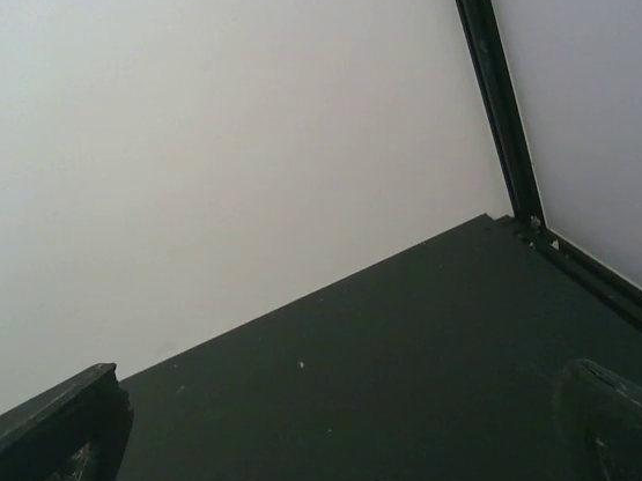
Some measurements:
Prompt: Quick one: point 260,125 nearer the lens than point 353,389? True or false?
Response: False.

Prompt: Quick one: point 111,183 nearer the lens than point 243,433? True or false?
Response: False.

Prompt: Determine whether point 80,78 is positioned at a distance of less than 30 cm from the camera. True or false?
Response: False.

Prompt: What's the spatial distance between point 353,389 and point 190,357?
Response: ~28.7 cm.

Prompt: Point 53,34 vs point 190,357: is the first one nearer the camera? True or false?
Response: True.

